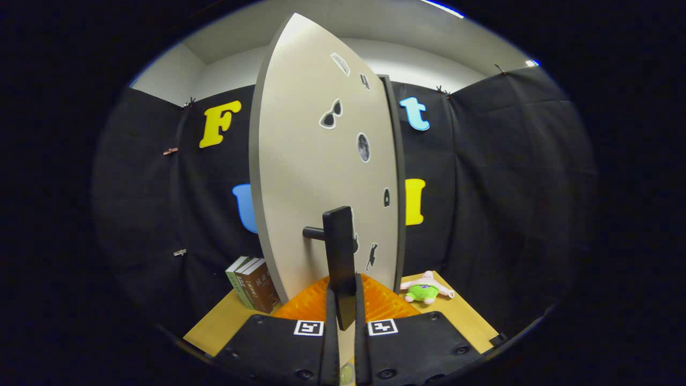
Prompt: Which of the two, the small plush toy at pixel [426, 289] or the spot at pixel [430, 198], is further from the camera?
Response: The spot at pixel [430, 198]

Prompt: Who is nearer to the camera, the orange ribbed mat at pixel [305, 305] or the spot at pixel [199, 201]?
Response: The orange ribbed mat at pixel [305, 305]

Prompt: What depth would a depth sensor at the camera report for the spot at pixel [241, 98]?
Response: ~26.5 in

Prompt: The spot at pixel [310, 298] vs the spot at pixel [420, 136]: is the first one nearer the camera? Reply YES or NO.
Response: YES

